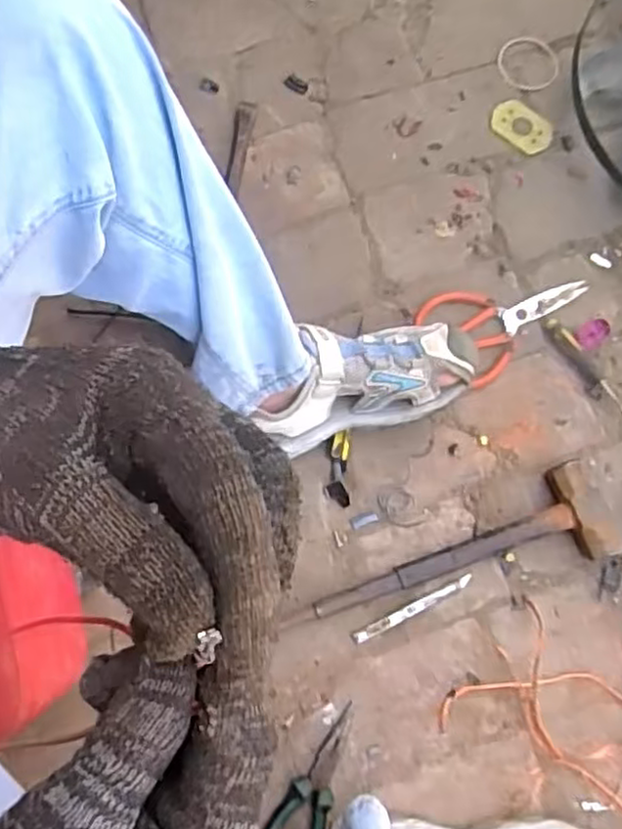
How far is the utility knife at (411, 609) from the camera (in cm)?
72.2
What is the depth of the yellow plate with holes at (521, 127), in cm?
81.1
